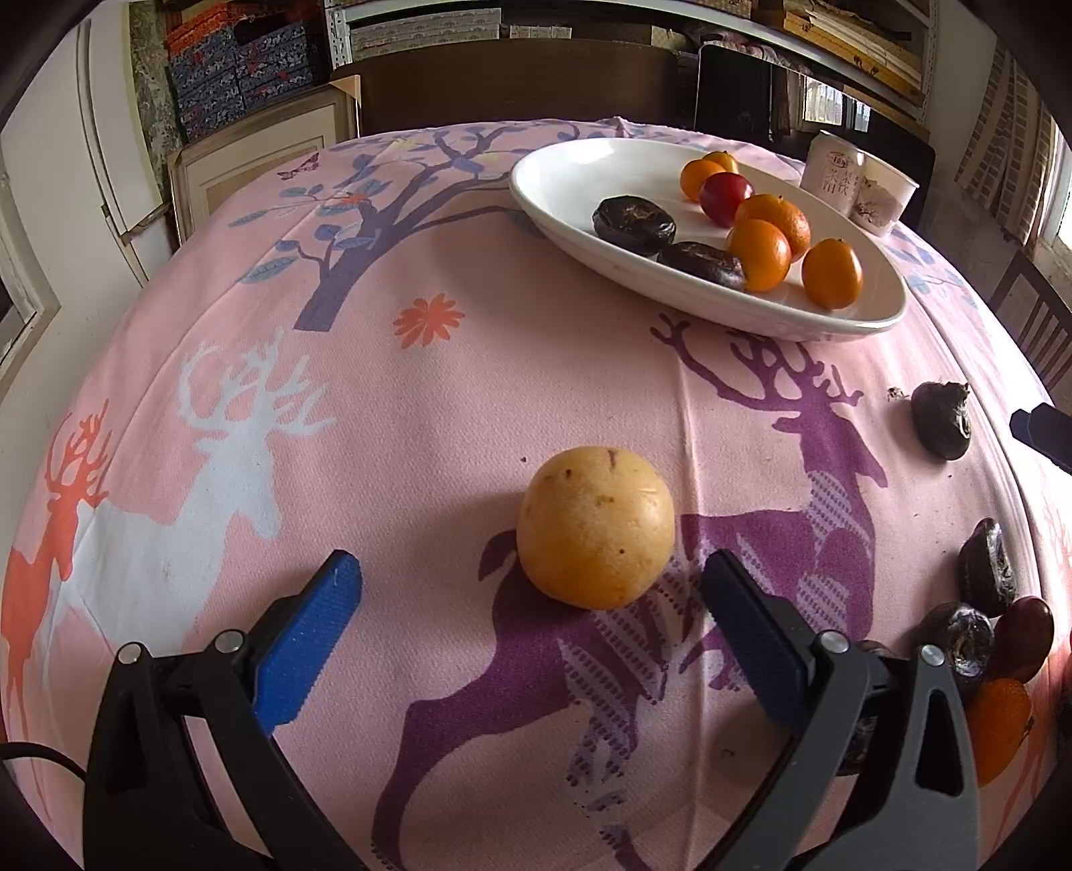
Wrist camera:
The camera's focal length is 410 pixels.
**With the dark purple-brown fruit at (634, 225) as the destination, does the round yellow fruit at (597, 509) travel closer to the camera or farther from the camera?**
farther

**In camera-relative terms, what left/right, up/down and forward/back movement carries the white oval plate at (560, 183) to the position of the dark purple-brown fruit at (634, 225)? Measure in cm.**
3.2 cm right; 6.4 cm down; 5.5 cm back

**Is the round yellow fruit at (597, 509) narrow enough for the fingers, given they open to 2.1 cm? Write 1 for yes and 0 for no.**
0

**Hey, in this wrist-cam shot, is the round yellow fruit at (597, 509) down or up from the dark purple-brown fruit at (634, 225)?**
down

